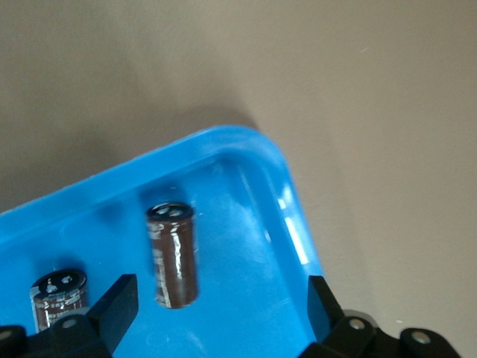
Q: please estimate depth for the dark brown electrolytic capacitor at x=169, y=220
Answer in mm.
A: 168mm
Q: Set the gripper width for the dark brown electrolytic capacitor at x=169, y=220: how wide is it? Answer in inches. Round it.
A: 1in
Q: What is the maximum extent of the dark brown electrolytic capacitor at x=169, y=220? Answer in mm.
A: 67mm
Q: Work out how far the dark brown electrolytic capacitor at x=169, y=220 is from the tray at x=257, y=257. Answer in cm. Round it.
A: 8cm
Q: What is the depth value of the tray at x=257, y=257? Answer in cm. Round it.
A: 21cm
